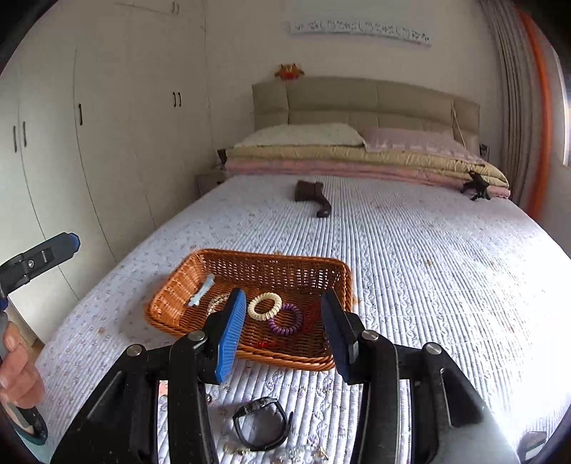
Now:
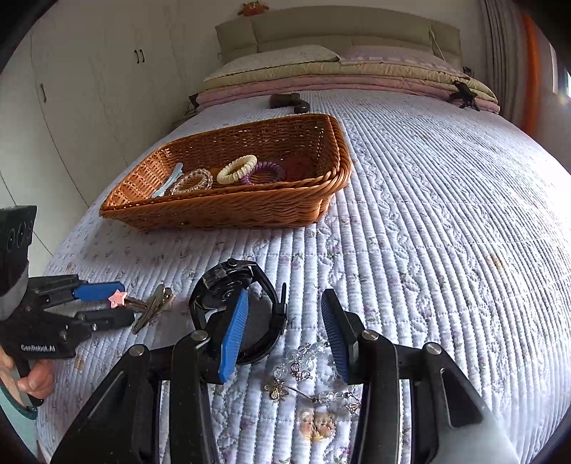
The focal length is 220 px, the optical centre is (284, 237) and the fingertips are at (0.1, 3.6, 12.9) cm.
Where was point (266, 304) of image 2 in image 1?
[278, 418]
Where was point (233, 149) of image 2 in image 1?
[261, 275]
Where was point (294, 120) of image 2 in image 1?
[316, 263]
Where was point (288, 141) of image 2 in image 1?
[309, 279]
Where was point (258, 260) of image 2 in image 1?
[275, 387]
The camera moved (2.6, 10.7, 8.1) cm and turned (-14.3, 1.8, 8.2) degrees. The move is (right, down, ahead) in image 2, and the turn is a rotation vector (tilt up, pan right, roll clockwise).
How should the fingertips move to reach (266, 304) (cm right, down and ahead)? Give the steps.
Match in image 1: (278, 418)
Lens distortion: too large to triangulate
Depth by eye ≈ 15.8 cm
Right of the camera ≈ -1.3 cm
Down from the camera ≈ 5.0 cm
From the fingertips = (right, down, depth) - fingertips = (-1.3, 5.0, 15.8) - (0.1, 3.6, 12.9) = (-1.4, 1.4, 2.9) cm
If I closed now, would that point be between the fingertips? no
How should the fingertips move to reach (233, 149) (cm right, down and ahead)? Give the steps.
Match in image 1: (261, 275)
Lens distortion: too large to triangulate
Depth by eye ≈ 30.2 cm
Right of the camera ≈ -7.6 cm
Down from the camera ≈ -13.1 cm
From the fingertips = (right, down, depth) - fingertips = (-7.6, -13.1, 30.2) - (0.1, 3.6, 12.9) = (-7.7, -16.7, 17.3) cm
If I closed now, would that point be between the fingertips? no
